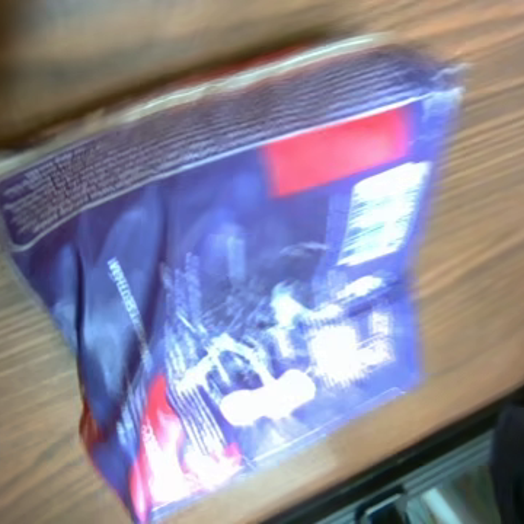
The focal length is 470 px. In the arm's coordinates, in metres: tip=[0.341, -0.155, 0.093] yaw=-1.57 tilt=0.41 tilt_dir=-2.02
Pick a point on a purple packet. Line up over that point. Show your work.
Purple packet: pixel (211, 217)
Spot straight below the gripper: (174, 298)
Offset right in the image ≈ 0.012 m
Offset up in the image ≈ 0.023 m
Image right, in the arm's axes = (cos(yaw), sin(yaw)) = (cos(-1.57), sin(-1.57)) = (0.001, -1.000)
Image up, in the arm's axes = (-sin(yaw), cos(yaw)) = (1.000, 0.001)
Move = offset right · image right + offset up · image up = 0.012 · (0.001, -1.000) + 0.023 · (1.000, 0.001) = (0.023, -0.012) m
Target = tip + move = (0.341, -0.155) + (0.023, -0.012) = (0.364, -0.167) m
Length of the move = √(0.023² + (-0.012)²) = 0.026 m
Already lined up (within 0.02 m)? 0.026 ≥ 0.02, so no
